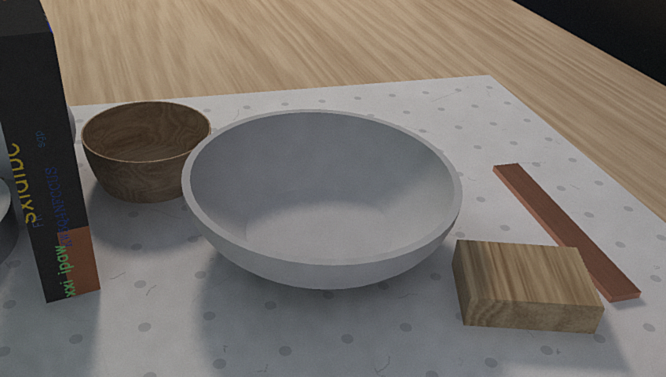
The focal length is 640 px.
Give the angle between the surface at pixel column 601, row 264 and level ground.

approximately 0°

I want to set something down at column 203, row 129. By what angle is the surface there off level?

approximately 84°

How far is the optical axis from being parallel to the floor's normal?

approximately 56°

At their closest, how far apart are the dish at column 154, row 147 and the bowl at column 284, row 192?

approximately 0.5 in

